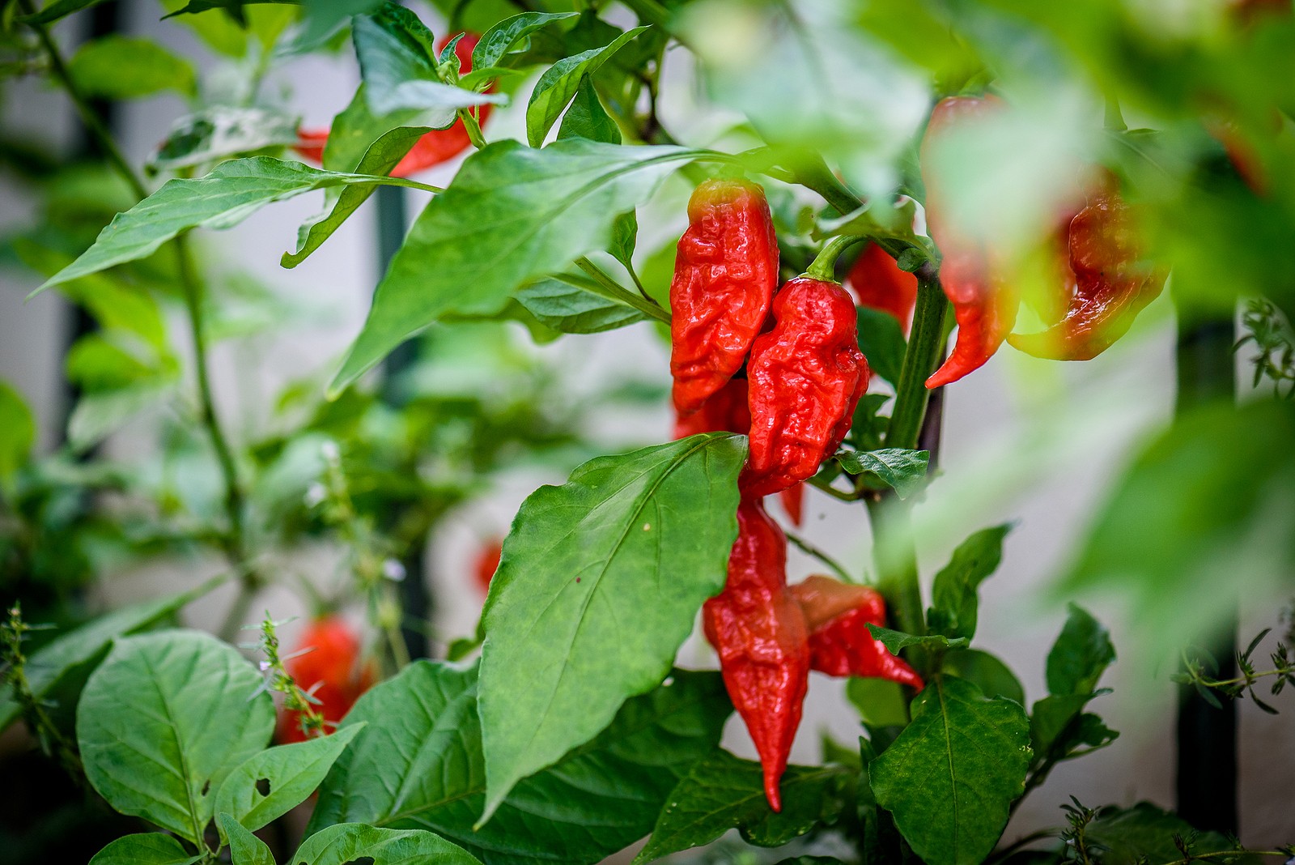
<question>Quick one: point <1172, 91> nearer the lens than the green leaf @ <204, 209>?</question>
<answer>Yes.</answer>
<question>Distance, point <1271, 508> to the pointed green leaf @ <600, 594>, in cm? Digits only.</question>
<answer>10.8</answer>
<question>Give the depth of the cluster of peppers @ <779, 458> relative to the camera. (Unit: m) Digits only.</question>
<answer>0.215</answer>
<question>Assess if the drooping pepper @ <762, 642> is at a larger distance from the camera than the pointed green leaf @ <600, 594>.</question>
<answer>Yes.</answer>
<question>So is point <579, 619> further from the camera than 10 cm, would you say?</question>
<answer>Yes.</answer>
